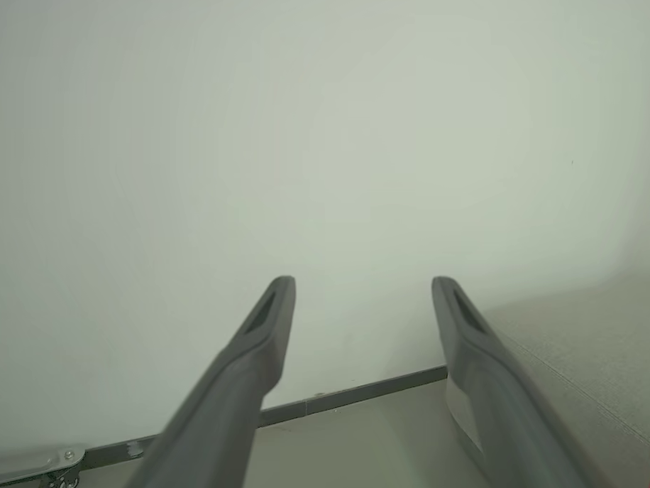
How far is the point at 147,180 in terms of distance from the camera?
0.620 m

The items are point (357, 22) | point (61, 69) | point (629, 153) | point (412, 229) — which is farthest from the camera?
point (629, 153)

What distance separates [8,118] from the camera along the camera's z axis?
21.71 inches

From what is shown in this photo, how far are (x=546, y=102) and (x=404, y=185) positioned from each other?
0.406 meters

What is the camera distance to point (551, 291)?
3.124 ft

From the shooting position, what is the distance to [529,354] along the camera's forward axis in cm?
50.9

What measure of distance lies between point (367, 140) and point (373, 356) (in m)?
0.514

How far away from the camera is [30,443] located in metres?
0.671

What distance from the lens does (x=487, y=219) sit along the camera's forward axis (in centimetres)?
81.5

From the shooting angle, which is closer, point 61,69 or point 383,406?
point 61,69

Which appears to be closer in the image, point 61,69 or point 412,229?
point 61,69

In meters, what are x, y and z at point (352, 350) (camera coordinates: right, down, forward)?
(0.067, 0.259, 0.824)

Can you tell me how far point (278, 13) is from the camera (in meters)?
0.590

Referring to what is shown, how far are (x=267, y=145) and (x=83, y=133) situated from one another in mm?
281

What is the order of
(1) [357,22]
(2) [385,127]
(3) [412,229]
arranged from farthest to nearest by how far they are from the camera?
(3) [412,229]
(2) [385,127]
(1) [357,22]

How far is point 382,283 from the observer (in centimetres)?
79.4

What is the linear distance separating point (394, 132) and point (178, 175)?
40.9 cm

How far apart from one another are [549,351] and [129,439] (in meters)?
0.827

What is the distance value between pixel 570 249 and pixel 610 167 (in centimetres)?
25.4

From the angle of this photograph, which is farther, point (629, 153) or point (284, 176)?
point (629, 153)

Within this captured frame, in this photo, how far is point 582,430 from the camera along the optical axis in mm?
397

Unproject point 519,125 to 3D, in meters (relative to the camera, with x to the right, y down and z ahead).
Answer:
(0.449, -0.278, 0.758)

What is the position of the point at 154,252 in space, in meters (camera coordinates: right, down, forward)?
(-0.301, 0.016, 0.651)
